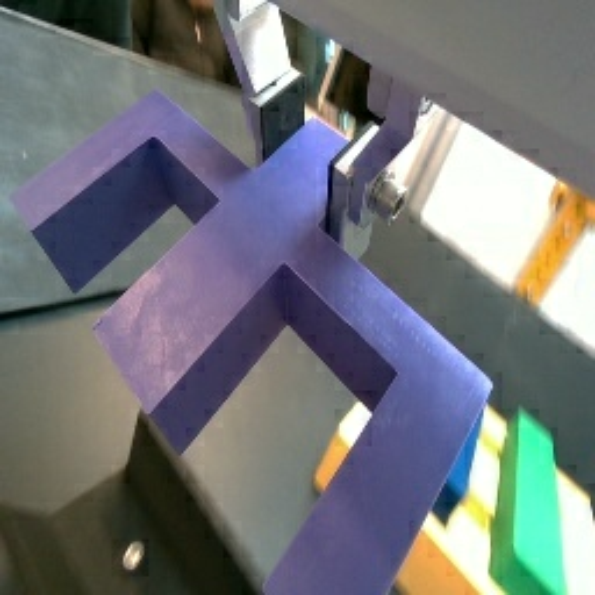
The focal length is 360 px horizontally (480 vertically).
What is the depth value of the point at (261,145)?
5 inches
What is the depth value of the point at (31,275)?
12 inches
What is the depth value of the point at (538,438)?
15 inches
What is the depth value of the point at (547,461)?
14 inches
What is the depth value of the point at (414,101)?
4 inches
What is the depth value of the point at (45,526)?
8 inches
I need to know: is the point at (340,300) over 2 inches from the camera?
Yep
